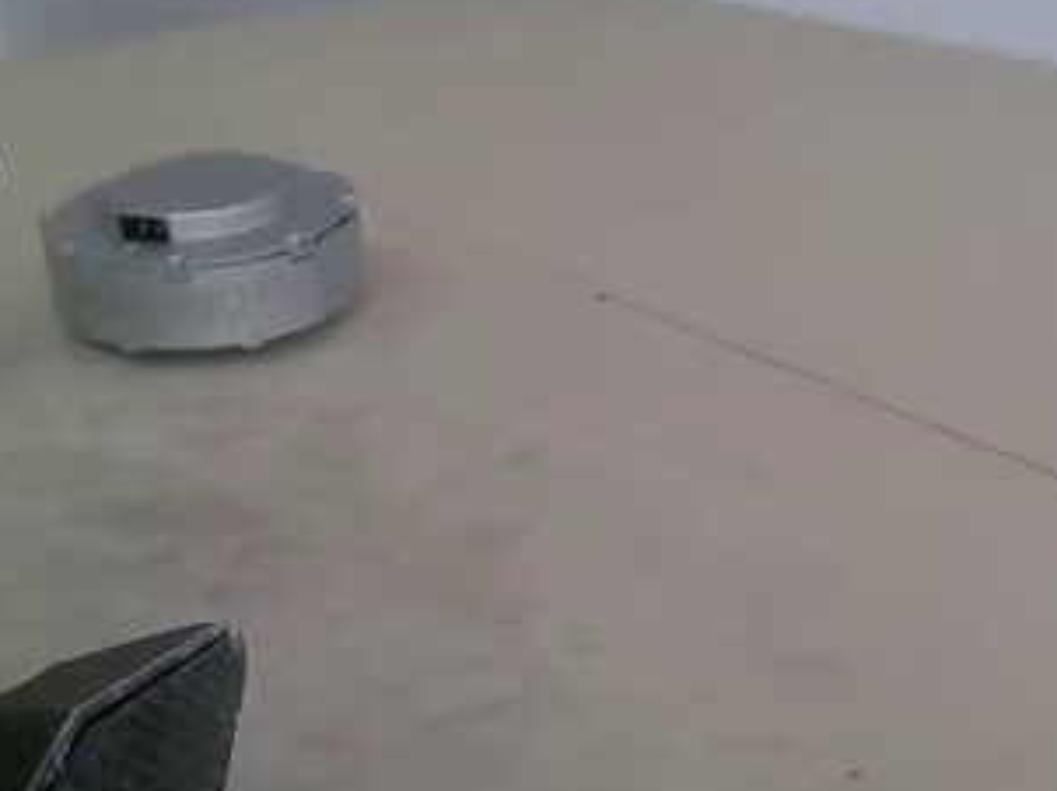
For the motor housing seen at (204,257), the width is 0.089 metres.
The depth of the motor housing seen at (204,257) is 0.386 metres.
